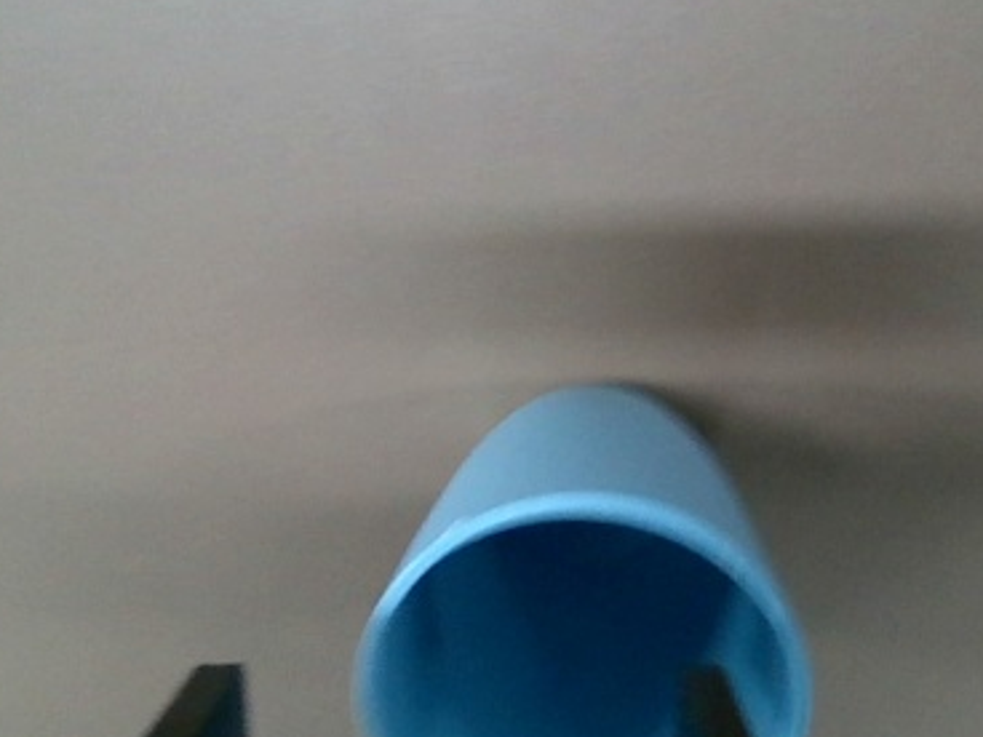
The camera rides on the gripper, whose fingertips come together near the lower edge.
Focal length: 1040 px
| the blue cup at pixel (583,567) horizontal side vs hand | right |
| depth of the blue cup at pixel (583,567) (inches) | 11.2 |
